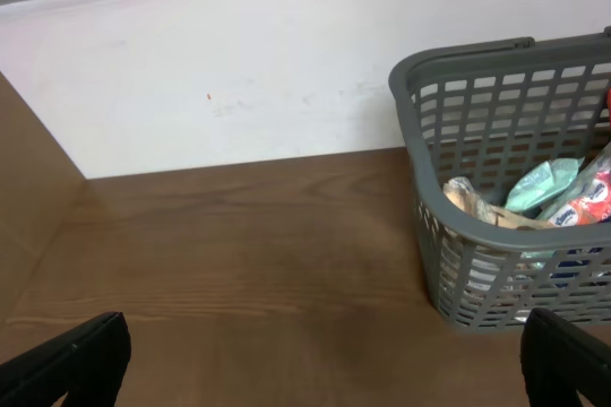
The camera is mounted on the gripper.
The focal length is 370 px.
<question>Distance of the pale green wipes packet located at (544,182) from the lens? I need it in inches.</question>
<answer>20.2 inches.</answer>
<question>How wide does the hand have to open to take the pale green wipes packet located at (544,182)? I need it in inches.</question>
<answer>1.8 inches.</answer>
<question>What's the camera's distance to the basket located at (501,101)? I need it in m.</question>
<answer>0.481 meters.</answer>
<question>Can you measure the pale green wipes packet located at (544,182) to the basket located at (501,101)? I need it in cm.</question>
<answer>13.5 centimeters.</answer>
